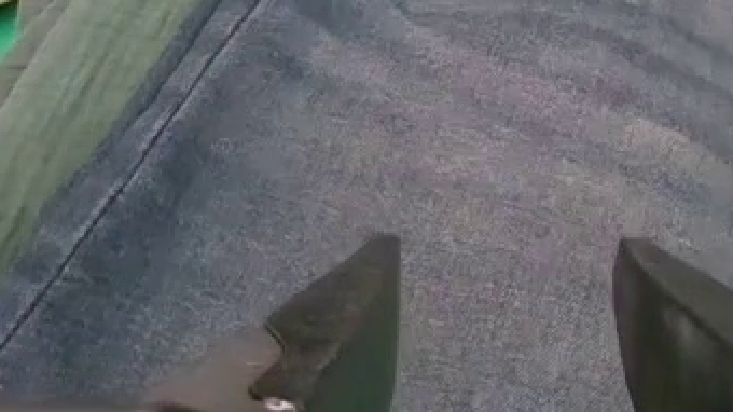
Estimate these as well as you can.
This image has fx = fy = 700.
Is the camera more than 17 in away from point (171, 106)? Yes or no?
no
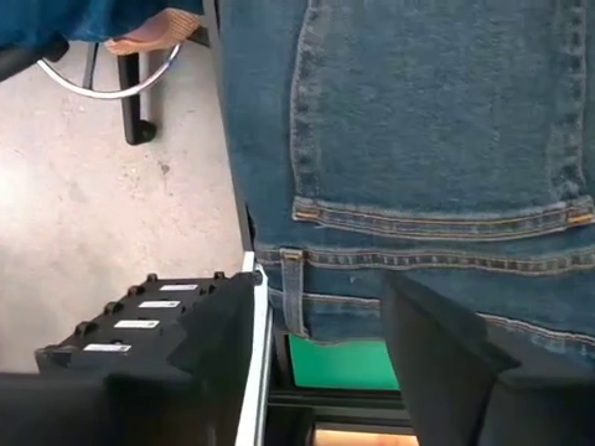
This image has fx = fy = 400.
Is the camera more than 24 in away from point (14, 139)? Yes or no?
yes
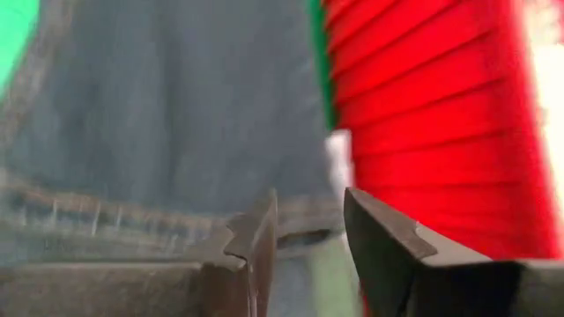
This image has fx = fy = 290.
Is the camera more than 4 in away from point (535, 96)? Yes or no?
yes
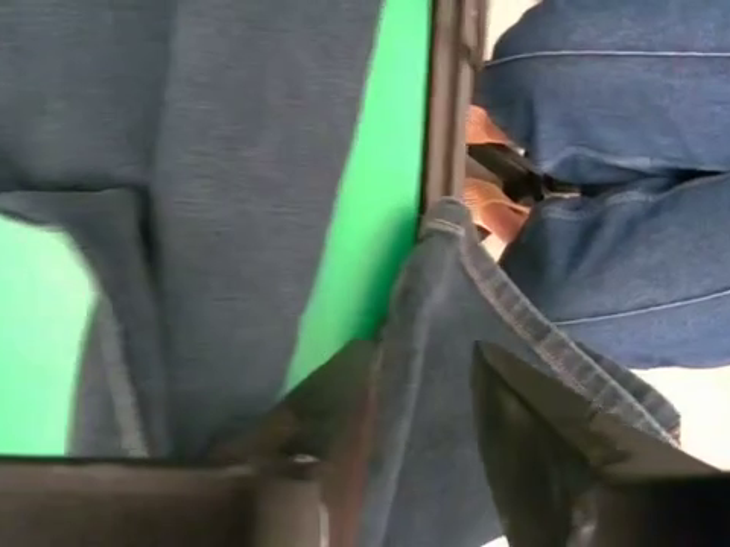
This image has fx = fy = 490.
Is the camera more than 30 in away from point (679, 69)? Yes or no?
no
